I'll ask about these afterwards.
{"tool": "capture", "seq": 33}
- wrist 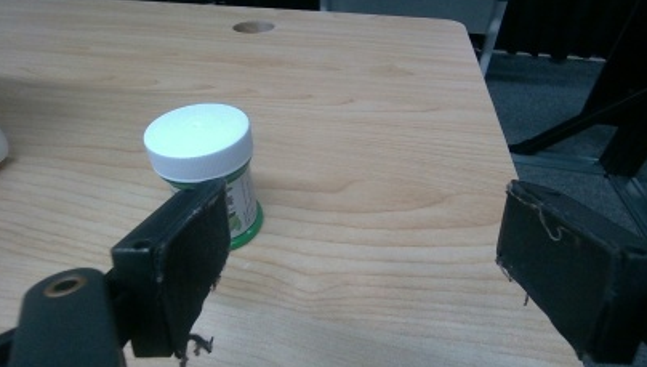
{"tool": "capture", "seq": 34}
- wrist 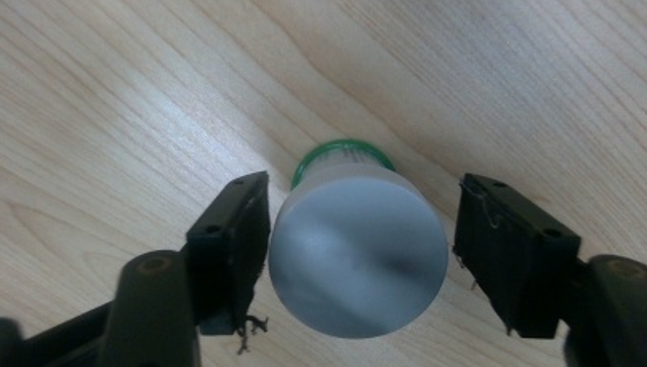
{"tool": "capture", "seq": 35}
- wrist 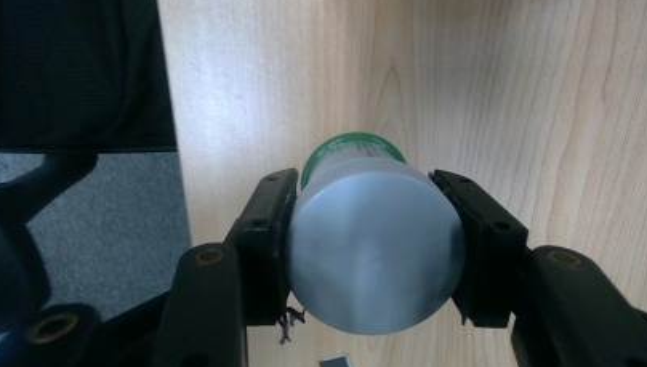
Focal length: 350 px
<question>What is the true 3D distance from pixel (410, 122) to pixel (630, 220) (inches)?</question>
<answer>7</answer>
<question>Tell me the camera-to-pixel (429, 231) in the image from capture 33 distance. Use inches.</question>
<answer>7</answer>
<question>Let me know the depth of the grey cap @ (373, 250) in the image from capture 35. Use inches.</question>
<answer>3</answer>
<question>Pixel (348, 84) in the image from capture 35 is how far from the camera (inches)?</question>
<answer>8</answer>
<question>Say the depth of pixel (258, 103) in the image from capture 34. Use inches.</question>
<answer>5</answer>
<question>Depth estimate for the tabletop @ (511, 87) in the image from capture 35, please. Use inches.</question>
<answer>8</answer>
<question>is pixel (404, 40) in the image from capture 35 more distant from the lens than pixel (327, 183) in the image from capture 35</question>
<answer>Yes</answer>
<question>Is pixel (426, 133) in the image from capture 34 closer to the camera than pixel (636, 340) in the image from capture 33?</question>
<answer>No</answer>
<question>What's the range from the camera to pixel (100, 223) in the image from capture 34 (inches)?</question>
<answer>5</answer>
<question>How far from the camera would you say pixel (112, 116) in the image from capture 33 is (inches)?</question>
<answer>10</answer>
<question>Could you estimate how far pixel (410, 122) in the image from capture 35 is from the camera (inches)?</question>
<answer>8</answer>
